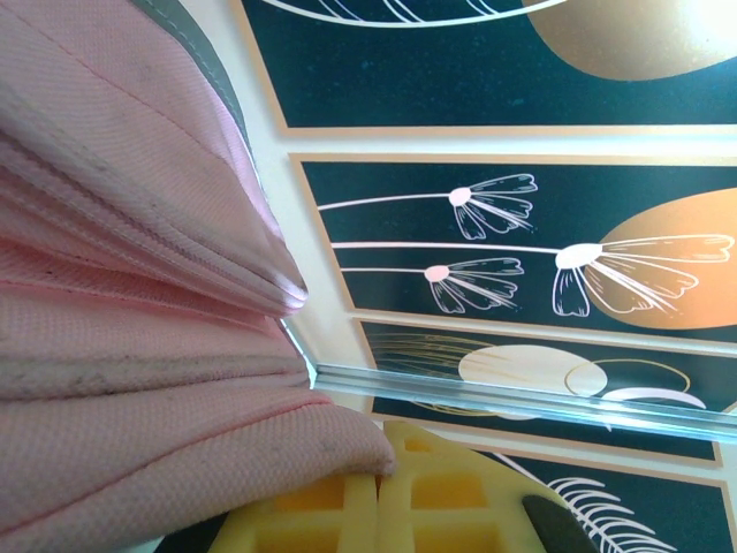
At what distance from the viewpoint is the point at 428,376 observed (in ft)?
2.985

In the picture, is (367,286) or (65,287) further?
(367,286)

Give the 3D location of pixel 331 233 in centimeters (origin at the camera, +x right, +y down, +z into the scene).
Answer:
(-4.4, -5.8, 57.4)

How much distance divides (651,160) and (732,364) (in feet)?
1.436

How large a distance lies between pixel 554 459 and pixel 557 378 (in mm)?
154

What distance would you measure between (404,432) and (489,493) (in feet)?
0.081

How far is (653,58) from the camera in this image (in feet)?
1.057

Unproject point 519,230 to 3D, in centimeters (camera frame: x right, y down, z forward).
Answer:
(16.9, -5.3, 50.1)

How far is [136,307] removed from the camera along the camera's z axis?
70 mm

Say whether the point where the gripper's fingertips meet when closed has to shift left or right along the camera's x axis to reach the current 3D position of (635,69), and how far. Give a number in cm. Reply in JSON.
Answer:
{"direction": "right", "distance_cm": 19.6}

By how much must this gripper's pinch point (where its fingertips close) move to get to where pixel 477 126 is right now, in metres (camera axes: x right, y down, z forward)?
(0.096, -0.169, 0.306)

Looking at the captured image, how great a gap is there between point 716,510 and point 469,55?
835 mm

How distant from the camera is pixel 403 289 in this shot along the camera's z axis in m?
0.653

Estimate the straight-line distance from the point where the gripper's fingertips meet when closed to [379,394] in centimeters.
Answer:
87.3

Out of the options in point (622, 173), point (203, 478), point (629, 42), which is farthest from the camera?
point (622, 173)

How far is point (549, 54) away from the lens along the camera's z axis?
1.100ft

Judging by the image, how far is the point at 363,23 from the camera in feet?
1.126

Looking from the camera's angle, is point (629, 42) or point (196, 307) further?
point (629, 42)

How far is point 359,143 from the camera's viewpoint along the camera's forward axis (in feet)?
1.451

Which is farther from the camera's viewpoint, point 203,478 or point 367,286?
point 367,286

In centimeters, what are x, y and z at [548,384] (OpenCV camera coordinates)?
(33.2, 19.1, 82.7)

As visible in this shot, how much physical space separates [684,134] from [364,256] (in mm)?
362

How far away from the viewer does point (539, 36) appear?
0.326 meters

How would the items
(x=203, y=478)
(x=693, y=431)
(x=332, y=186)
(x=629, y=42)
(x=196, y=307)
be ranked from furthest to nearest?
(x=693, y=431) → (x=332, y=186) → (x=629, y=42) → (x=196, y=307) → (x=203, y=478)

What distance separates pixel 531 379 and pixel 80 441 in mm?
858

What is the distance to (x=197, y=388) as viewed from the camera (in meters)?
0.067

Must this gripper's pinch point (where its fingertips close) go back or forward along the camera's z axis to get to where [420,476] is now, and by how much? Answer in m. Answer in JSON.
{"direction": "back", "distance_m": 0.022}
